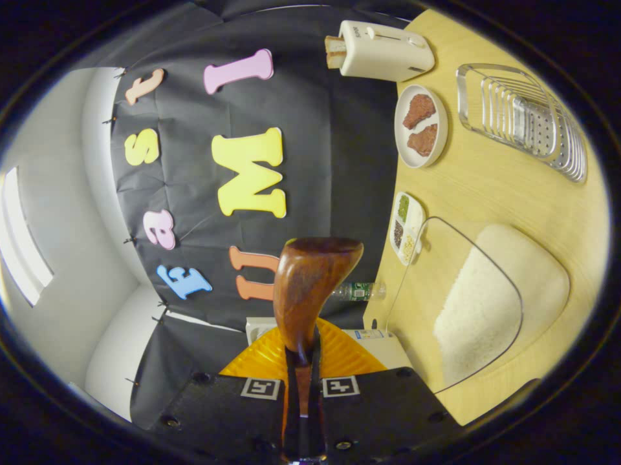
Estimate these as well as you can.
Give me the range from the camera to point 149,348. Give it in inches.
36.0 in from the camera.

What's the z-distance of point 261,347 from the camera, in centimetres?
Maybe 9.7 cm.

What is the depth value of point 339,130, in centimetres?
I'd say 57.1 cm.

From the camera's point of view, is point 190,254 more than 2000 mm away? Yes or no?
No

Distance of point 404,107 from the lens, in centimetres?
Estimated at 35.4 cm.

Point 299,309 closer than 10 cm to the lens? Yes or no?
Yes

